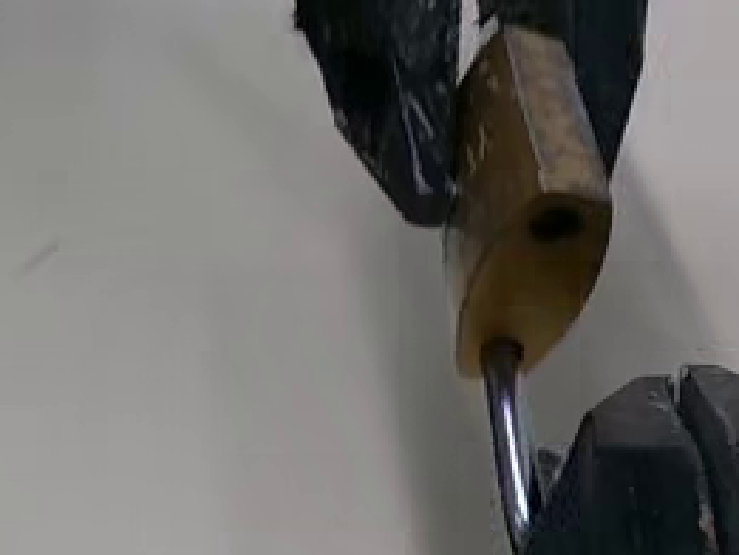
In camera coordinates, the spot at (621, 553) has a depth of 6.6 centimeters.
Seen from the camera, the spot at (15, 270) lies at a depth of 25.6 centimeters.
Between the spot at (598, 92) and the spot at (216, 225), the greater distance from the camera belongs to the spot at (216, 225).
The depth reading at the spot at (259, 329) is 24.4 centimeters.
